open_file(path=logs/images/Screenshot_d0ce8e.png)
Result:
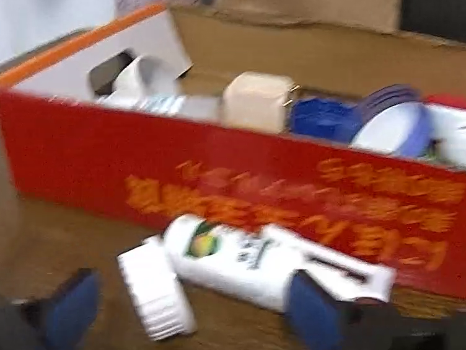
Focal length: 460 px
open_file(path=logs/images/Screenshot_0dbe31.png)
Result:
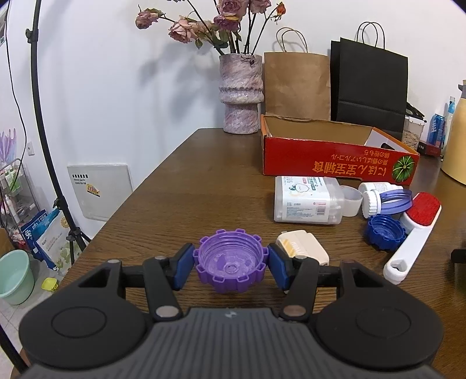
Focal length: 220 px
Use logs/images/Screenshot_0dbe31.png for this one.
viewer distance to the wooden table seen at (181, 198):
31.5 cm
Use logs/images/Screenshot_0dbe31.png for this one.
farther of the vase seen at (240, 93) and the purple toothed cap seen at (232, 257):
The vase
